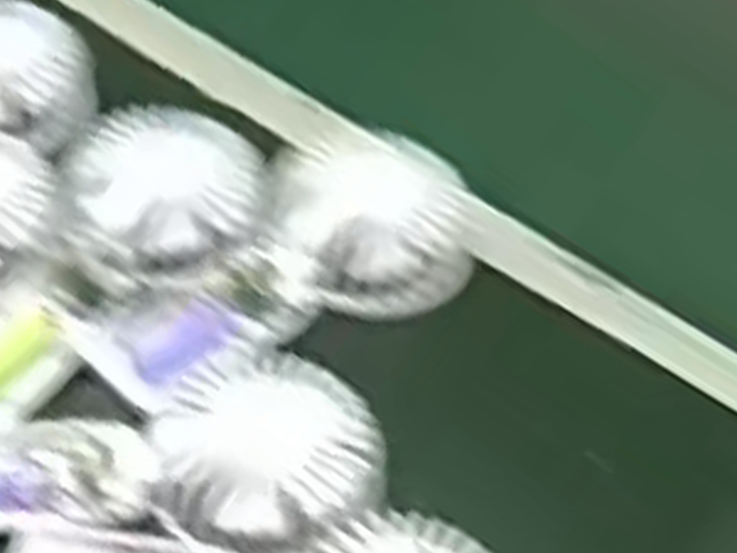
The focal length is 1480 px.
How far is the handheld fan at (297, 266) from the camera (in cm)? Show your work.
Edge pixels: (70, 339), (468, 190)
True span: about 18.1 cm
Apparent span = sqrt((468 - 70)^2 + (339 - 190)^2) = 425 px
Depth = focal length * true span / apparent span = 1480 * 18.1 / 425 = 63.0 cm
